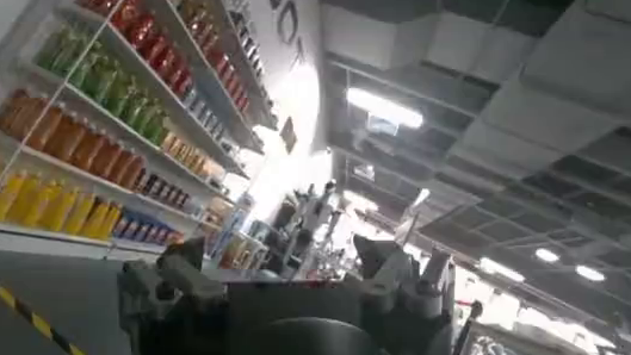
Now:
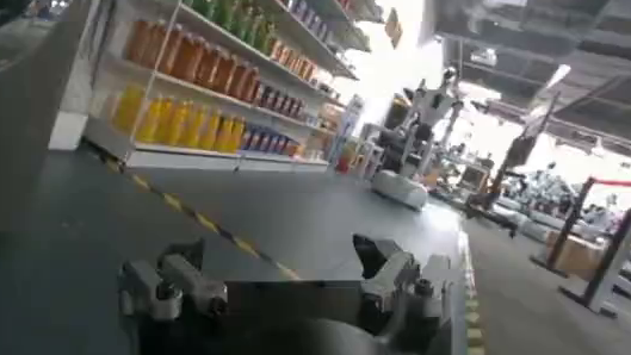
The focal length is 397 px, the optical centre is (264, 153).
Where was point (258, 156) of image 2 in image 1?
[132, 246]
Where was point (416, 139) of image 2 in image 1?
[298, 243]
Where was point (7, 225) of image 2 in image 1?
out of view
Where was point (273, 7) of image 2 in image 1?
[169, 101]
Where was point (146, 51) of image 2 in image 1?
[18, 122]
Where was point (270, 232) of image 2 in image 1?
[118, 340]
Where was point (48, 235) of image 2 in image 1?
out of view
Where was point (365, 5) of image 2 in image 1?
[262, 112]
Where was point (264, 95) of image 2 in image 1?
[148, 183]
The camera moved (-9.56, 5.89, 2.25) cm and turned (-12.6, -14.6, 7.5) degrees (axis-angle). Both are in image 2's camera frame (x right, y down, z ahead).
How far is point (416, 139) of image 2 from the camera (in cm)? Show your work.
Match in image 1: (298, 243)
Lens distortion: small
With the camera's turn undone = (298, 243) rotated by (12.6, 14.6, -7.5) degrees = (409, 144)
Shift in x = 409 - 416 = -7 px, too small to triangulate
Depth ≈ 494.0 cm
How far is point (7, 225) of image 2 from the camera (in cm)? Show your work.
Match in image 1: out of view, so can't triangulate
Depth ≈ 84.6 cm
